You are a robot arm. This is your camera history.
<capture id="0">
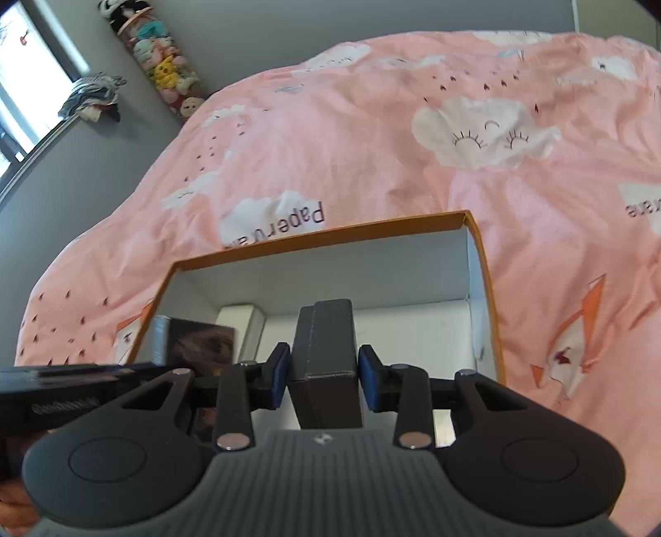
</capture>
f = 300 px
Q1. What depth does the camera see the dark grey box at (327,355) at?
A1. 12.7 cm

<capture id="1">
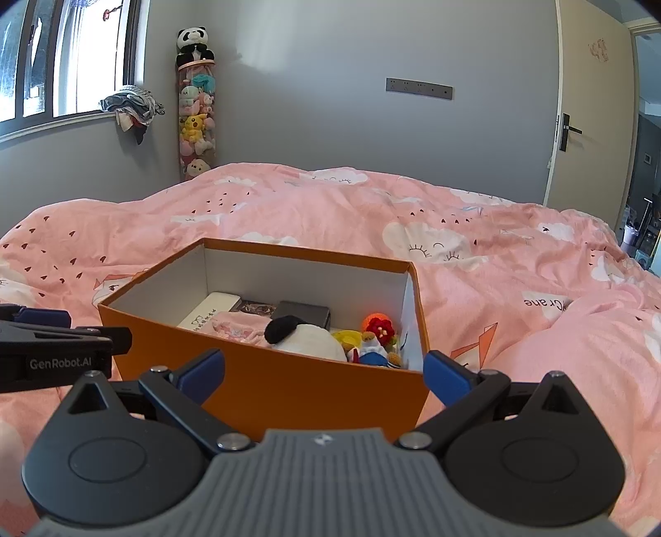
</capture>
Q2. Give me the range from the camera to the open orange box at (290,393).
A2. 22.0 cm

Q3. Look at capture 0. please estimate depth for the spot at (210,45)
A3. 141.6 cm

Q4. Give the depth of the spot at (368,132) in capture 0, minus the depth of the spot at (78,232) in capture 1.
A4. -9.7 cm

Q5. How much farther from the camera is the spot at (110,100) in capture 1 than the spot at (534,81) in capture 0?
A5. 85.1 cm

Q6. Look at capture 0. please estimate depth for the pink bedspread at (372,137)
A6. 35.8 cm

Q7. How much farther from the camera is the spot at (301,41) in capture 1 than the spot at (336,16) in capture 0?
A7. 35.5 cm

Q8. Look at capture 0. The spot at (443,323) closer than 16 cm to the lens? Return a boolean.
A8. false

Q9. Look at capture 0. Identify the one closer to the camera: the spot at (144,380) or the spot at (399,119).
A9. the spot at (144,380)

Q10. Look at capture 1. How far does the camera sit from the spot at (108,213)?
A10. 55.1 cm

